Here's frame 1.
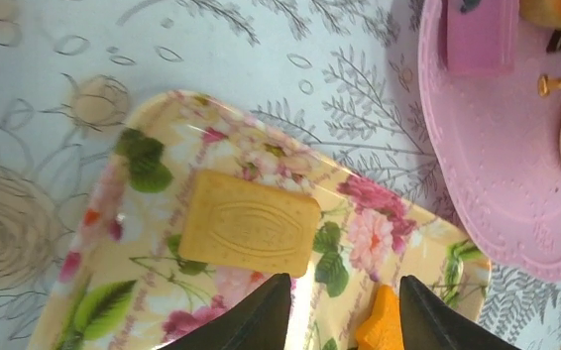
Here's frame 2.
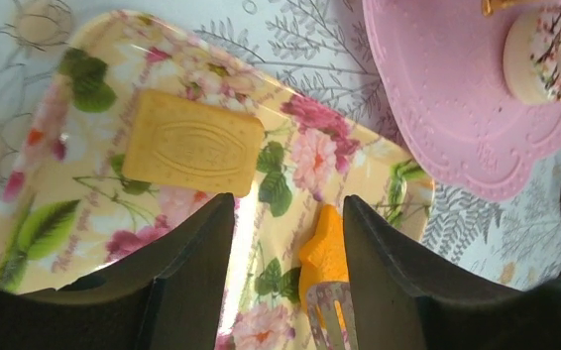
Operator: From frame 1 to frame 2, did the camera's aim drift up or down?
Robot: Down
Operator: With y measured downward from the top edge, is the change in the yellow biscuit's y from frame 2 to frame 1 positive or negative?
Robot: Positive
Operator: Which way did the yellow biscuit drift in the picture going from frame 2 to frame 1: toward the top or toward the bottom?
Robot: Toward the bottom
